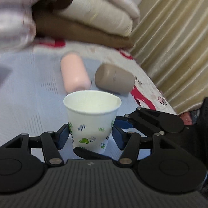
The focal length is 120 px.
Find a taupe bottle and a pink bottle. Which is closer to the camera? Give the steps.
Taupe bottle: pixel (114, 79), depth: about 31.5 cm
Pink bottle: pixel (74, 73), depth: about 25.7 cm
Compare the depths: 25.7 < 31.5
Answer: pink bottle
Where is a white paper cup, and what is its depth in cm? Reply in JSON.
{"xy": [91, 121], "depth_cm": 11.6}
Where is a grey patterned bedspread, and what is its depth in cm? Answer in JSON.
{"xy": [24, 99], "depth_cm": 21.5}
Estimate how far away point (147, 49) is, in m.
1.023
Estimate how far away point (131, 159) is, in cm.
6.1
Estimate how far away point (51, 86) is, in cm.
27.1
